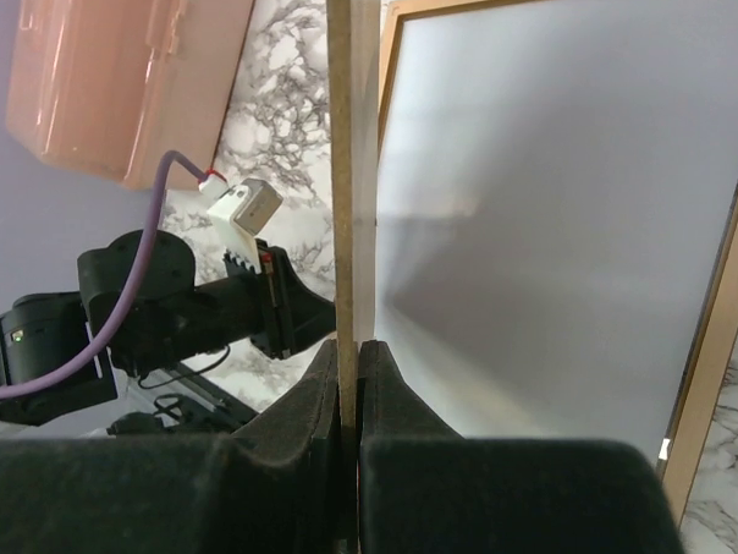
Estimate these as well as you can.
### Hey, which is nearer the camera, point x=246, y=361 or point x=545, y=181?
Point x=545, y=181.

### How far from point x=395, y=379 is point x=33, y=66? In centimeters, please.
Around 69.7 centimeters.

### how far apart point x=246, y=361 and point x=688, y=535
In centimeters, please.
Around 50.4 centimeters.

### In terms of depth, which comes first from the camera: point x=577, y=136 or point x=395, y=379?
Point x=395, y=379.

